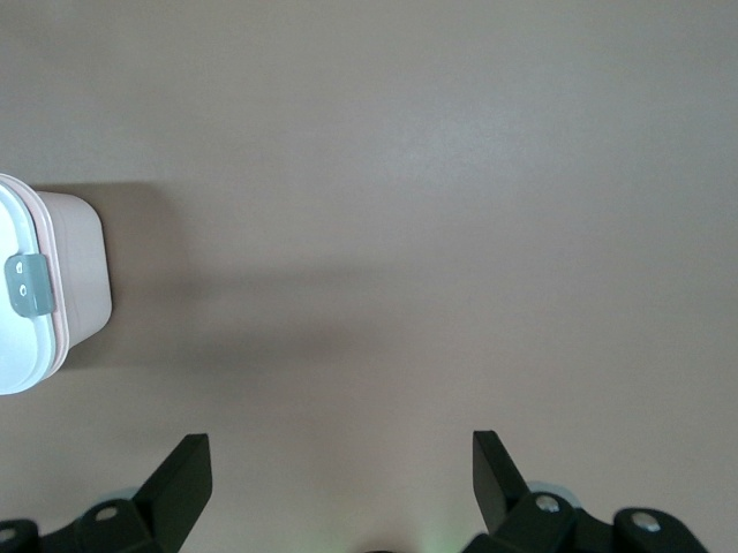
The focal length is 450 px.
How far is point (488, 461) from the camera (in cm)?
13.2
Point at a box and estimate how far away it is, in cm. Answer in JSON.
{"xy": [69, 265], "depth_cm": 51.2}
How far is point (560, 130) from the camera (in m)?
0.57
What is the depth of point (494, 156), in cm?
57.8
